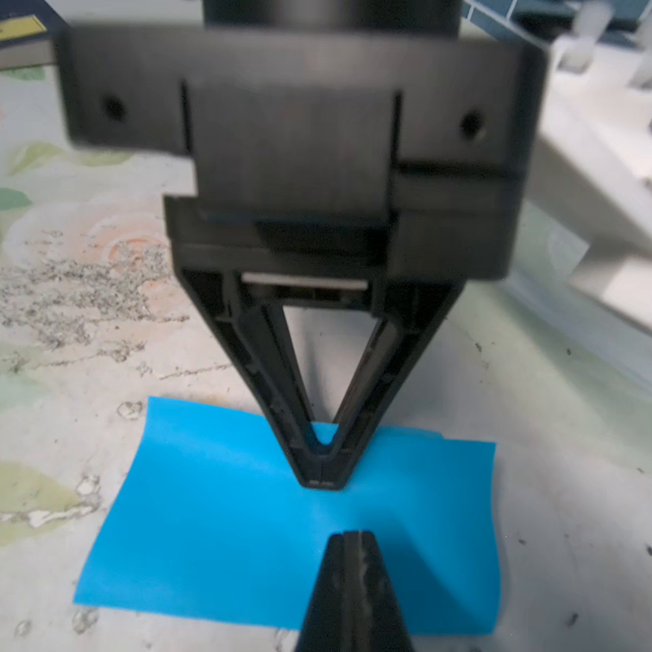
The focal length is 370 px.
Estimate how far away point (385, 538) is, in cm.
12.0
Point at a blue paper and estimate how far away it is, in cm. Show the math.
Location: (215, 531)
Endpoints: (116, 500), (496, 547)
Apparent size = sqrt((496 - 116)**2 + (547 - 500)**2) = 383 px
Physical size ~ 12.5 cm
Depth = focal length * physical size / apparent size = 370 * 12.5 / 383 = 12.1 cm
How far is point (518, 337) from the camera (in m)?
0.184
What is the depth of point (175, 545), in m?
0.110
